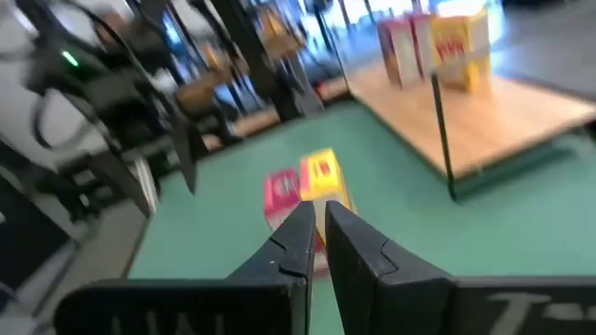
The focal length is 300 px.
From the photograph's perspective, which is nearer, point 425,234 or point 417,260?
point 417,260

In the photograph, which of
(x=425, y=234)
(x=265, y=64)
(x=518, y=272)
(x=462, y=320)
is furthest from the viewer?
(x=265, y=64)

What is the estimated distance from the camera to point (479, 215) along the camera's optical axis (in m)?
0.32

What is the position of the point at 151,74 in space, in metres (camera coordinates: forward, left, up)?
(0.322, 0.154, 0.100)

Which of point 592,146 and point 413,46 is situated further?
point 413,46

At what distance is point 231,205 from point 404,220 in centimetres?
27.3

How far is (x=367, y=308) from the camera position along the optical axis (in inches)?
2.49

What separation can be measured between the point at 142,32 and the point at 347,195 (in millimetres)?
296

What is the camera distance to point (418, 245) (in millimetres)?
320

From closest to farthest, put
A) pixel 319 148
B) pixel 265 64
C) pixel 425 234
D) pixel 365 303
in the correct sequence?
pixel 365 303
pixel 425 234
pixel 319 148
pixel 265 64

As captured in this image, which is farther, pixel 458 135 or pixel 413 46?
pixel 413 46

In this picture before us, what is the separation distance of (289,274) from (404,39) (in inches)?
22.82

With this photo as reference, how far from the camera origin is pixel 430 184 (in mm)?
378

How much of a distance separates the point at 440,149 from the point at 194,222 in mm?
383

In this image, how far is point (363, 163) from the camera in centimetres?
45.7

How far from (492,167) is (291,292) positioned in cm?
39.6

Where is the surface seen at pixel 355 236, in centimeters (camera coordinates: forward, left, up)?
(7.6, -1.5, -1.7)

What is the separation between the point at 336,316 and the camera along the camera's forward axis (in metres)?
0.29

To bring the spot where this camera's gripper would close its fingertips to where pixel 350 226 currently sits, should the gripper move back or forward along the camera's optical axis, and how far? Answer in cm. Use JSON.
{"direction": "back", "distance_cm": 2.6}

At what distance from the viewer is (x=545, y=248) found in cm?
27.2

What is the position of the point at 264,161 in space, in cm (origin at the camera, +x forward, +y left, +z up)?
(56.4, 5.9, 1.4)

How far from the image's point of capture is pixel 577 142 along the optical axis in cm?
34.8

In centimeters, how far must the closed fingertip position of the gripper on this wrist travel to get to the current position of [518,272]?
25.4

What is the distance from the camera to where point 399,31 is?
0.53 metres

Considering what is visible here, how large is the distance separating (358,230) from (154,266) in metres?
0.45

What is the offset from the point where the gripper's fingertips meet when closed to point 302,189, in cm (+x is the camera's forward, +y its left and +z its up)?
(18.9, 0.4, -0.2)

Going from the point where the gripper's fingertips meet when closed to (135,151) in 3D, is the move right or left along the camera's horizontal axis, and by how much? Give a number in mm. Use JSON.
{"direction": "left", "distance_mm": 180}
